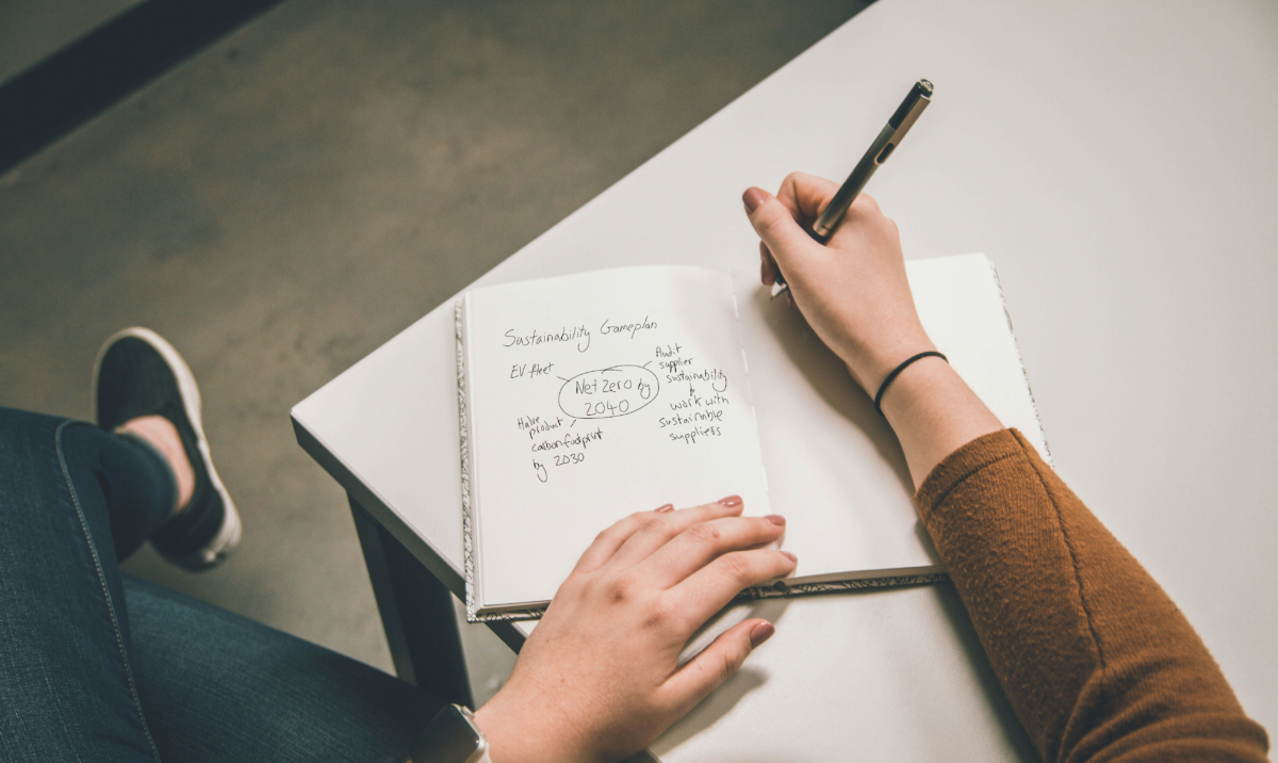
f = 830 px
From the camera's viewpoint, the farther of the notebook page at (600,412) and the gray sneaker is the gray sneaker.
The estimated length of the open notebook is 28.4 centimetres.
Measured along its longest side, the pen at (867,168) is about 12.7 centimetres.
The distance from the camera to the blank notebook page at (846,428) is 41.9 centimetres.
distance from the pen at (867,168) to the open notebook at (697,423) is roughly 14.9 centimetres
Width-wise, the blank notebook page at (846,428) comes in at 16.7 centimetres.
